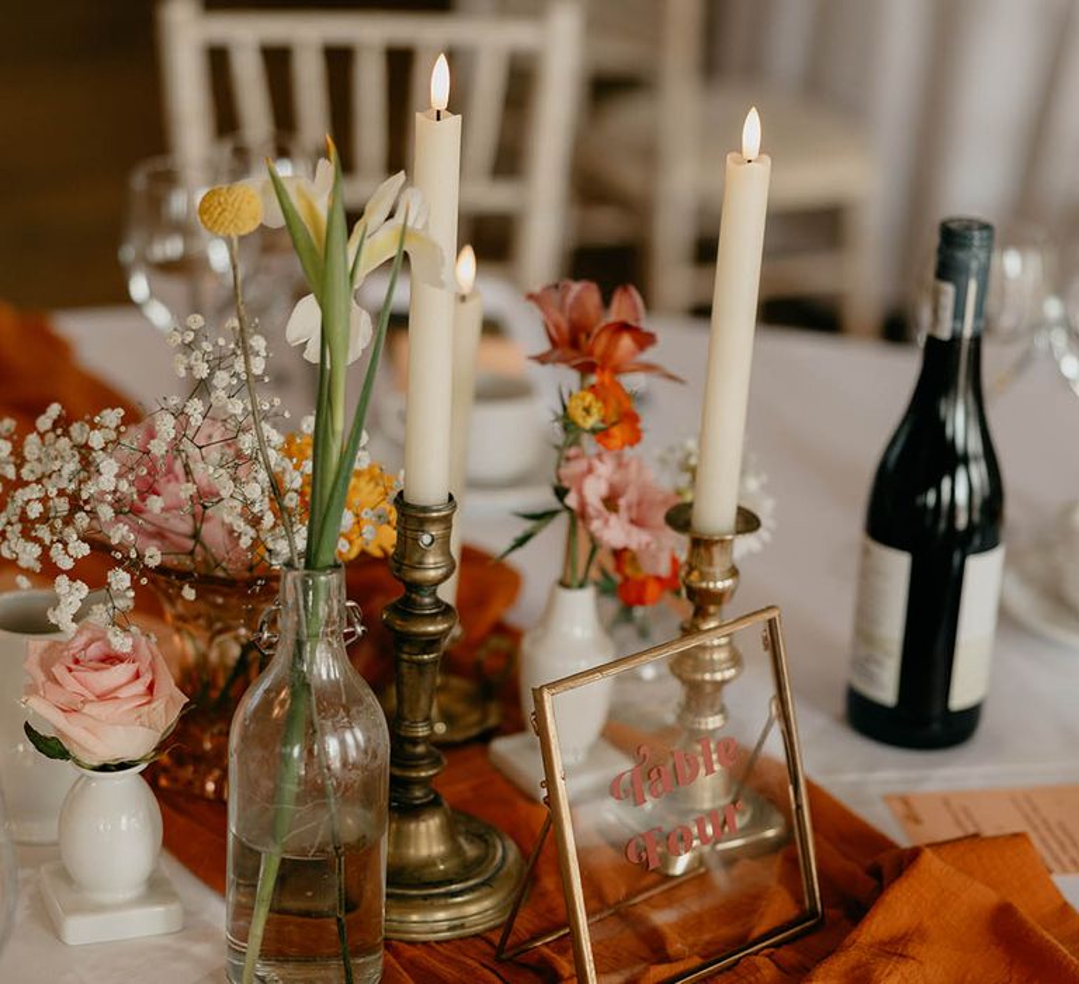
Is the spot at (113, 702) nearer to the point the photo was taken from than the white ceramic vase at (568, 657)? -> yes
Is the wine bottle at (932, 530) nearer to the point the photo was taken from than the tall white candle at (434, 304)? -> no
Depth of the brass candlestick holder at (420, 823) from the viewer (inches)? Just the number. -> 46.7
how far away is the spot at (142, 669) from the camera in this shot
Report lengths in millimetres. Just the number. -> 1105
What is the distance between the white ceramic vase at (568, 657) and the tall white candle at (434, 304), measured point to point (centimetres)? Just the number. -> 26.3
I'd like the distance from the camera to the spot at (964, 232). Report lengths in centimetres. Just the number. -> 125.9
